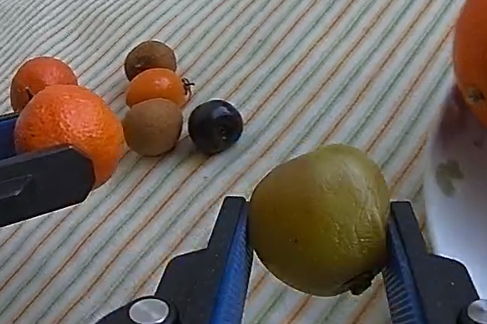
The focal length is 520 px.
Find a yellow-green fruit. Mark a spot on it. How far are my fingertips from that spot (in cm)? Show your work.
Where the fingertips would meet: at (313, 229), depth: about 12.9 cm
Yellow-green fruit: at (321, 216), depth: about 10.1 cm
Ahead = object depth - fingertip depth = 10.1 - 12.9 = -2.8 cm
Right of the fingertips: about 0.1 cm
Down from the fingertips: about -1.1 cm
Straight-line distance = sqrt(ahead^2 + right^2 + down^2) = sqrt((-2.8)^2 + 0.1^2 + (-1.1)^2) = 3.0 cm
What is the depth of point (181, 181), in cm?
21.3
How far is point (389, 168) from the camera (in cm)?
20.3
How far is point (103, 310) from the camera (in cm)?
17.5
